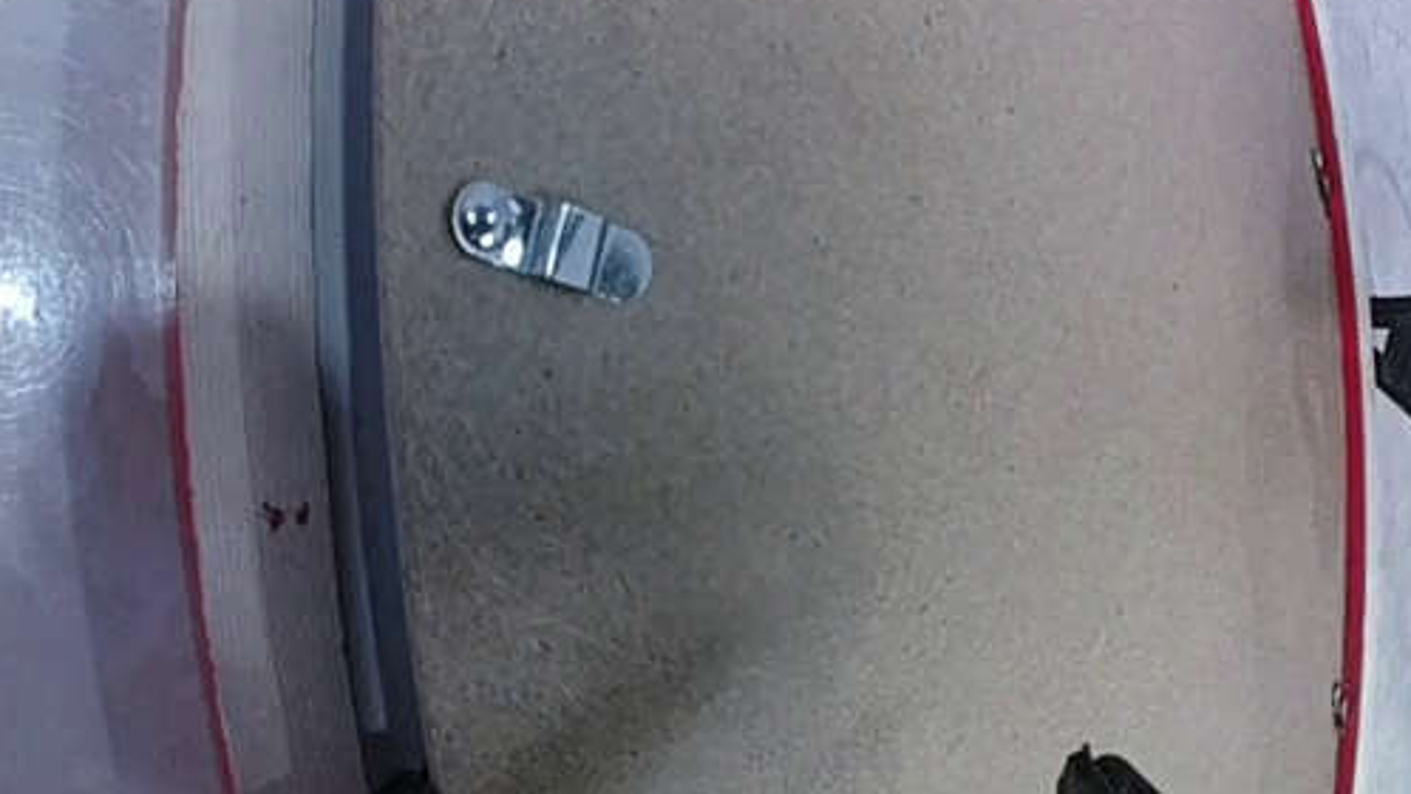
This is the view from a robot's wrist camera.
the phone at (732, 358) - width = not found
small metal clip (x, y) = (553, 242)
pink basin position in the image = not visible
